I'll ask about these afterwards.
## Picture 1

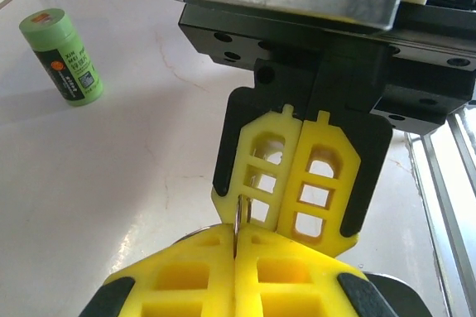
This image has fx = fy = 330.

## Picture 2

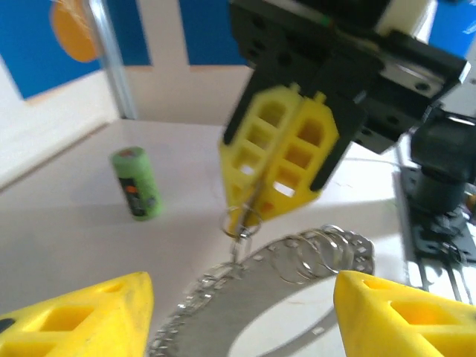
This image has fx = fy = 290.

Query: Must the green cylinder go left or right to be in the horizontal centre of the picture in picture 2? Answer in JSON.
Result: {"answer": "right"}
